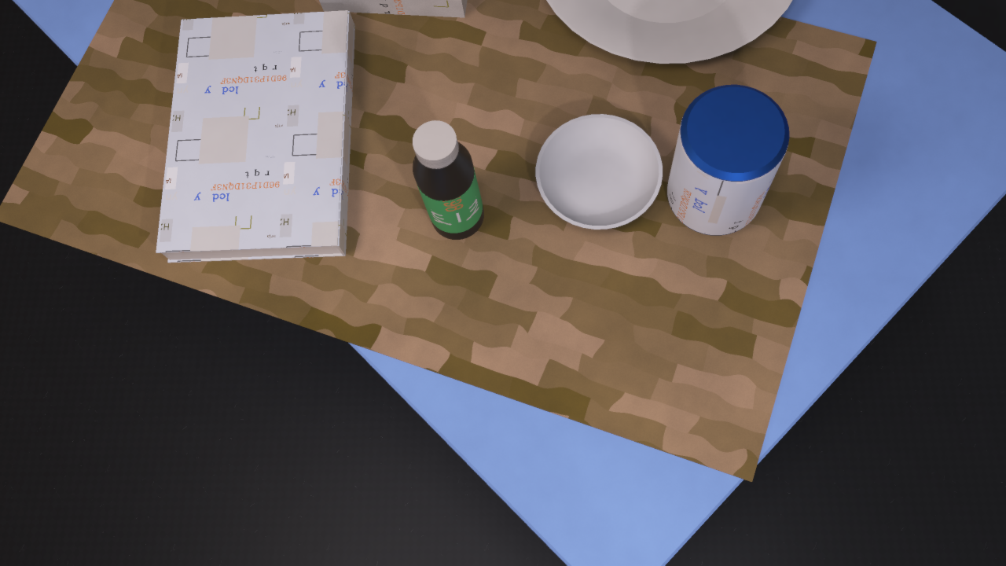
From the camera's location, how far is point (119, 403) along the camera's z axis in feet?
4.674

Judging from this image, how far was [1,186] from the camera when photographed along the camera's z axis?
155.6 cm

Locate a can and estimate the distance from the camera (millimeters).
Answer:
(726, 158), 646 millimeters

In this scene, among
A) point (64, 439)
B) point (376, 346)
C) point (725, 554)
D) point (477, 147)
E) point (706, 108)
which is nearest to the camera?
point (706, 108)

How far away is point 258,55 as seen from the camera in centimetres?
80.0

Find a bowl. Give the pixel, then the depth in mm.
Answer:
(599, 171), 765 mm

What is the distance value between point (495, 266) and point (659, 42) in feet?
0.767

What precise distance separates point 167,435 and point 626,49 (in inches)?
37.67

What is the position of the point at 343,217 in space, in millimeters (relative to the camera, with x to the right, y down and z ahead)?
(-127, -52, 761)

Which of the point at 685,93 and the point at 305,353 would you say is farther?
the point at 305,353

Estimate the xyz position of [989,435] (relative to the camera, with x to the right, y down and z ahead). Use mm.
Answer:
(674, 211, 1318)

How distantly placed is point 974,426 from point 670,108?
82.3 cm

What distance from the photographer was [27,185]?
804mm

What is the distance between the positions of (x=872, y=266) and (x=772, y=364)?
0.367 ft

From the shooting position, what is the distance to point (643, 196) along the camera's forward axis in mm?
748

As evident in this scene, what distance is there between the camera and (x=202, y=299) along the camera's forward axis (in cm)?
146.7

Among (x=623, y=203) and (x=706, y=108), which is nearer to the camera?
(x=706, y=108)

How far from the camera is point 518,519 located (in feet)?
4.360

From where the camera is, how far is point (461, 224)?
0.731 metres
